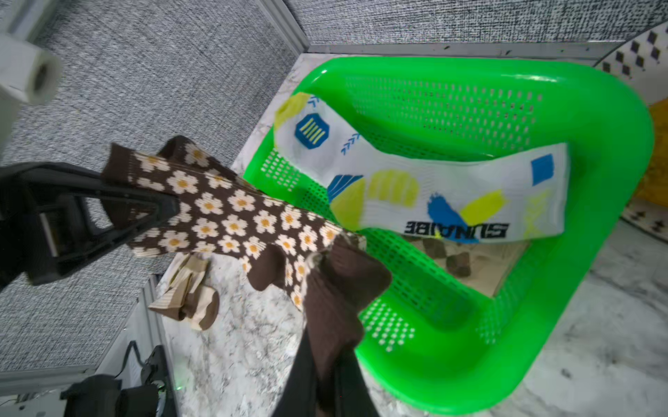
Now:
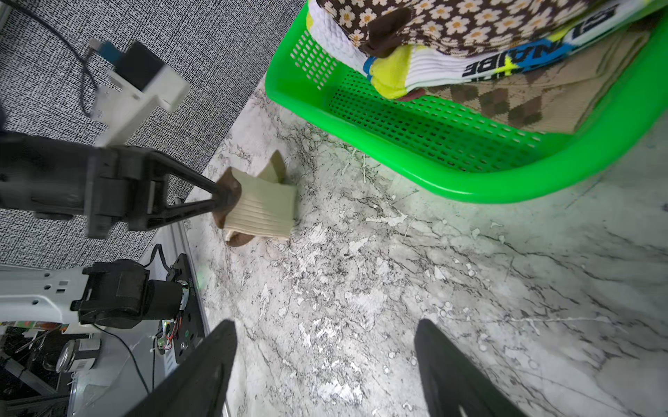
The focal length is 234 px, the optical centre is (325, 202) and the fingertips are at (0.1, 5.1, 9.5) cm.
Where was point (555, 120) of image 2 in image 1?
[480, 282]
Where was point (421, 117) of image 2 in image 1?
[379, 241]
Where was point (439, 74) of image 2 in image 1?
[387, 224]
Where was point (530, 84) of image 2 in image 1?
[458, 245]
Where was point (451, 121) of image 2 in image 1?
[402, 251]
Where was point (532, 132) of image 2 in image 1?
[464, 285]
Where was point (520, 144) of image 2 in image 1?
[457, 290]
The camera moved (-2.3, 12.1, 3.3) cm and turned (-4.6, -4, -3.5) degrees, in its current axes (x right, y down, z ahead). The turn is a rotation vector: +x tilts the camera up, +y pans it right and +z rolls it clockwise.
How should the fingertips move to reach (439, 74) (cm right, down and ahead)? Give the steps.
Same point in image 1: (387, 224)
Lens distortion: small, but non-square pixels can throw off triangulation
Depth ~ 22.2 cm
Right of the camera ~ 10.9 cm
Down from the camera ~ -11.3 cm
From the fingertips = (right, down, depth) - fingertips = (10.9, -11.3, 22.2) - (0.1, 5.1, 9.5) = (10.8, -16.4, 12.7) cm
Would closing now pinch that exact spot? no
